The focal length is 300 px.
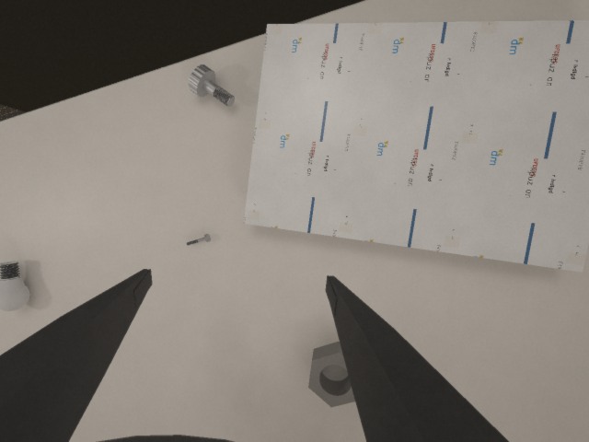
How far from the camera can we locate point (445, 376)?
0.820ft

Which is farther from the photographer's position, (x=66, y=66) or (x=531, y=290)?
(x=66, y=66)

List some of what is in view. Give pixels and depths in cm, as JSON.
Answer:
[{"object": "bolt", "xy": [206, 85], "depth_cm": 24.3}, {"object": "bulb", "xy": [10, 288], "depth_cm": 27.0}, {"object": "nut", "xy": [325, 384], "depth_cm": 24.9}, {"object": "book", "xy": [439, 133], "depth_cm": 21.4}]

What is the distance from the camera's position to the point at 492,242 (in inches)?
8.42

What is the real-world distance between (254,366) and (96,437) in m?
0.195

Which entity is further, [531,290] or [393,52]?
[531,290]

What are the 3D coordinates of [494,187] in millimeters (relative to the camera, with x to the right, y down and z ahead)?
(126, -22, 212)

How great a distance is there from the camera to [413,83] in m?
0.214

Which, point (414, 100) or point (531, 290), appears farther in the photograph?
point (531, 290)

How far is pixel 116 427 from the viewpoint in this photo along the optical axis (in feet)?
0.943

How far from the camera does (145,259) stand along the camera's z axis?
27.5 cm

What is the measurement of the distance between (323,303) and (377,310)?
0.043 metres

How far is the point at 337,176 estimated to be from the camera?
0.730 feet

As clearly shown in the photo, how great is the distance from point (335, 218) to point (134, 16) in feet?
2.414

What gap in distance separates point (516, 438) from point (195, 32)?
0.922 m

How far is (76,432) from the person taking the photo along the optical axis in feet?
0.962

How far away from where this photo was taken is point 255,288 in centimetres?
26.4

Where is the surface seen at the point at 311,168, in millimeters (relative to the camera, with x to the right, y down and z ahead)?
(11, -38, 224)
